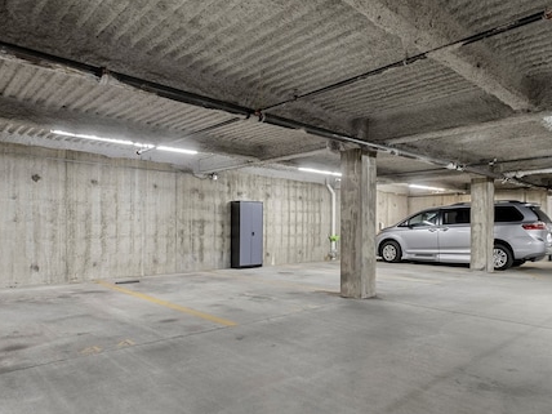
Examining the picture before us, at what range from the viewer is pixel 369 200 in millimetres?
5848

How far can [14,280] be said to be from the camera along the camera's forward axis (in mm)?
6468

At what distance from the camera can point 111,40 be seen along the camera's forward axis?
3.28 meters

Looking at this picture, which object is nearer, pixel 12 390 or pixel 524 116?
pixel 12 390

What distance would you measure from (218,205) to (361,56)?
21.6 feet

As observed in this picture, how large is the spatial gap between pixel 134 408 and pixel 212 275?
19.9 feet

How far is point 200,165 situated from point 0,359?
6.21m

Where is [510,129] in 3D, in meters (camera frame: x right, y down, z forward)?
(3.70, -1.21, 5.99)

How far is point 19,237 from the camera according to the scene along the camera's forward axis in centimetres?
657

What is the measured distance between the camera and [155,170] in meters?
8.38

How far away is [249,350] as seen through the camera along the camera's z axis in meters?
3.25

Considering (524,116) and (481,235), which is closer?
(524,116)

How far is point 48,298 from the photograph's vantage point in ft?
18.2

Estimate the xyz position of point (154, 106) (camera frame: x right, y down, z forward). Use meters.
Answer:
(-1.56, -1.28, 5.00)

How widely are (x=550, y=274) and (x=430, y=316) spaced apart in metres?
5.93

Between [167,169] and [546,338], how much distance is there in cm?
740

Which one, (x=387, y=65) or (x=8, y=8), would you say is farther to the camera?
(x=387, y=65)

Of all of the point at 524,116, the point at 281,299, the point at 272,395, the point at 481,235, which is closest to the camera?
the point at 272,395

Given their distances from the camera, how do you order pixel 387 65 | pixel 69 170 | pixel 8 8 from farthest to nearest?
pixel 69 170, pixel 387 65, pixel 8 8

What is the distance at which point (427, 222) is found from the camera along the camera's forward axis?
10.2 metres

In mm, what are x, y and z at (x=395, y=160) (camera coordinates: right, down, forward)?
(2712, -1034, 8612)

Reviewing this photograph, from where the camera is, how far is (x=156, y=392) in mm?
2416

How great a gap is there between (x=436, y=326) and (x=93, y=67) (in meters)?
4.13
